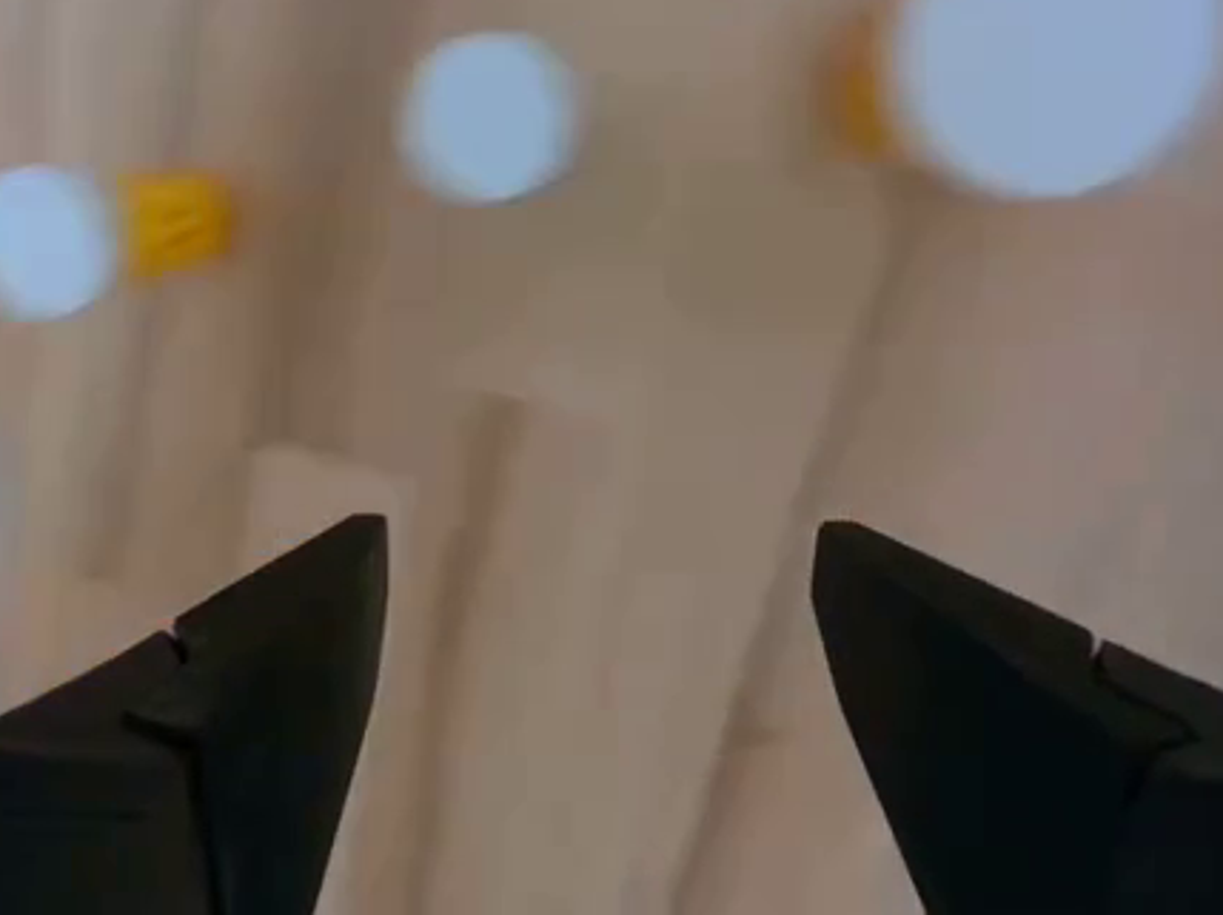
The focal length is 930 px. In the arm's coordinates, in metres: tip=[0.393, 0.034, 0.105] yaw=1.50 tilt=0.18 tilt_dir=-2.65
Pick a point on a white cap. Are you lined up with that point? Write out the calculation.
White cap: at (1061, 44)
Going straight down, the gripper lands at: (625, 398)
Offset right in the image ≈ 0.062 m
Offset up in the image ≈ 0.067 m
Image right, in the arm's axes = (cos(yaw), sin(yaw)) = (cos(1.50), sin(1.50)) = (0.071, 0.997)
Image up, in the arm's axes = (-sin(yaw), cos(yaw)) = (-0.997, 0.071)
Move = offset right · image right + offset up · image up = 0.062 · (0.071, 0.997) + 0.067 · (-0.997, 0.071) = (-0.062, 0.067) m
New position = tip + move = (0.393, 0.034) + (-0.062, 0.067) = (0.331, 0.101) m
Distance to move = √((-0.062)² + 0.067²) = 0.091 m
Lined up (within 0.02 m)? 0.091 ≥ 0.02, so no
